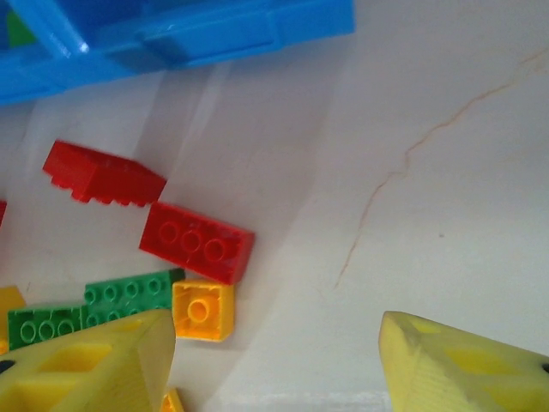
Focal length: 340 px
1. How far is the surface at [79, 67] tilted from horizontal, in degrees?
88
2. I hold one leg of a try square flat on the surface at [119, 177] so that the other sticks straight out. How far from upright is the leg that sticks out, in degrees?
89
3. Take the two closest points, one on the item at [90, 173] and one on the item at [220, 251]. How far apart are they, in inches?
0.4
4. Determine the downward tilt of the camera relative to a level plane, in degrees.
75
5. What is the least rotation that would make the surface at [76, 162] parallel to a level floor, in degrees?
3
